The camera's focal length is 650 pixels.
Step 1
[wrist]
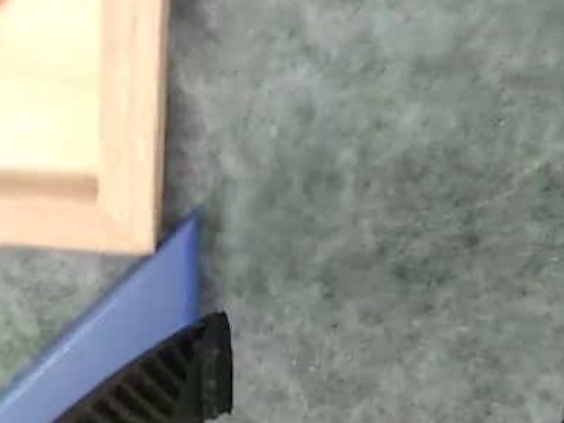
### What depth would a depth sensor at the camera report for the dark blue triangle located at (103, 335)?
approximately 135 millimetres

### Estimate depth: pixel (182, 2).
approximately 121 millimetres

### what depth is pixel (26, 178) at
approximately 129 millimetres

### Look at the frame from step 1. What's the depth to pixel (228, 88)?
approximately 126 millimetres

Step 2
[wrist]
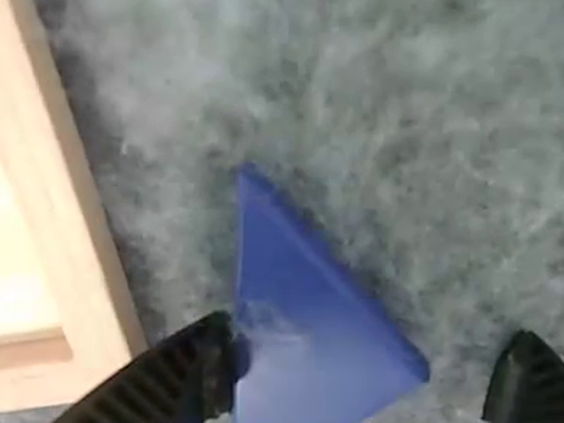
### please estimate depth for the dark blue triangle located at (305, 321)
approximately 118 millimetres

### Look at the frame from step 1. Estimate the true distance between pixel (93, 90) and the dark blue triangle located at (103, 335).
approximately 50 millimetres

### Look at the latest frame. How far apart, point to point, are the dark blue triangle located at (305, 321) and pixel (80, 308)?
approximately 41 millimetres

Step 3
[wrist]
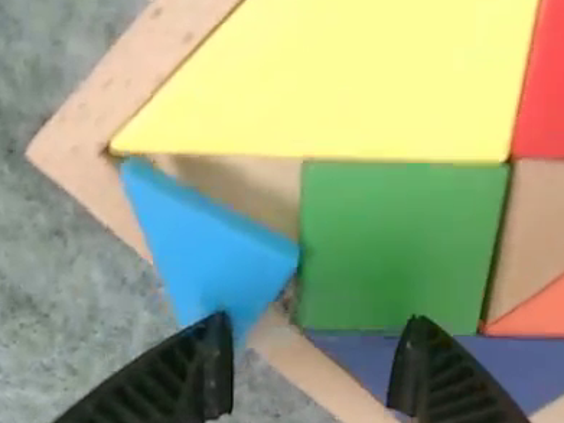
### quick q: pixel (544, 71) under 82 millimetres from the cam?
no

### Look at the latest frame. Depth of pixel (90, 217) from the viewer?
approximately 133 millimetres

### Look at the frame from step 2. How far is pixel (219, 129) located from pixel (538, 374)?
approximately 66 millimetres

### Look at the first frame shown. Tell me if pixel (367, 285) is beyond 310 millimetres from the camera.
no

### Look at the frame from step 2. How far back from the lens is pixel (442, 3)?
approximately 100 millimetres

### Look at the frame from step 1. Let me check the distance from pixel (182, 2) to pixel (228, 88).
approximately 18 millimetres

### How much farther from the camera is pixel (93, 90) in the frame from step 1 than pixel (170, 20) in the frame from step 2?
23 millimetres

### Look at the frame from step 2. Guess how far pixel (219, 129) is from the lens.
approximately 110 millimetres

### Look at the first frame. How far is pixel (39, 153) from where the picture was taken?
approximately 128 millimetres

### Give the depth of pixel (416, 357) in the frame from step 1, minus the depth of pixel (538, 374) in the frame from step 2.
36 millimetres

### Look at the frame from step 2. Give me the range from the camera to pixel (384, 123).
approximately 109 millimetres

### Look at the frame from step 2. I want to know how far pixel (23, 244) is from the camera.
approximately 120 millimetres

